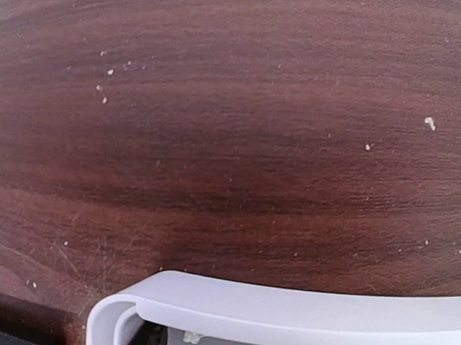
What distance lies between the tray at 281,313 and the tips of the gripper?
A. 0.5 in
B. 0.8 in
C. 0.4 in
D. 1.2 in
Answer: D
